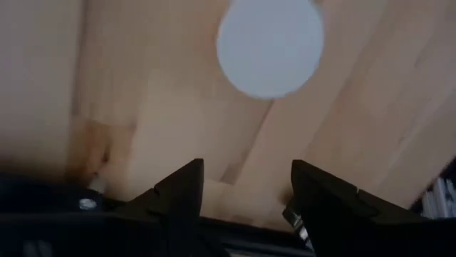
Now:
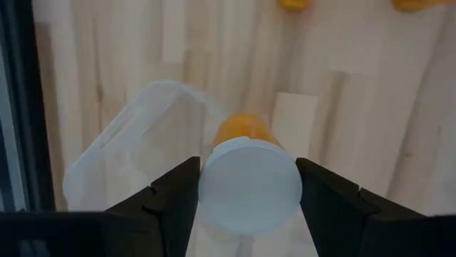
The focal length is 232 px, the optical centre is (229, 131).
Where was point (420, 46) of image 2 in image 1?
out of view
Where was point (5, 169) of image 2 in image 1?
out of view
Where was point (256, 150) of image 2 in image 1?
moved
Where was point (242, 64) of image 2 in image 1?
out of view
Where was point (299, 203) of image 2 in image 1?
on the gripper
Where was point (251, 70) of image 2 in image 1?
out of view
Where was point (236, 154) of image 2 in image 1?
moved
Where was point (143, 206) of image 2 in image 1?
on the gripper
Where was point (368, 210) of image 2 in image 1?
on the gripper
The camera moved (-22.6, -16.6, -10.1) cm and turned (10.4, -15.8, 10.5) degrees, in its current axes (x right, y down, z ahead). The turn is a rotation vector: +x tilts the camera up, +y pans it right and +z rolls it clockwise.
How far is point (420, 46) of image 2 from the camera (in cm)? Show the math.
Match in image 1: out of view, so can't triangulate
Estimated depth ≈ 21.0 cm
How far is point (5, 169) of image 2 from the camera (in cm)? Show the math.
Match in image 1: out of view, so can't triangulate
Estimated depth ≈ 25.1 cm
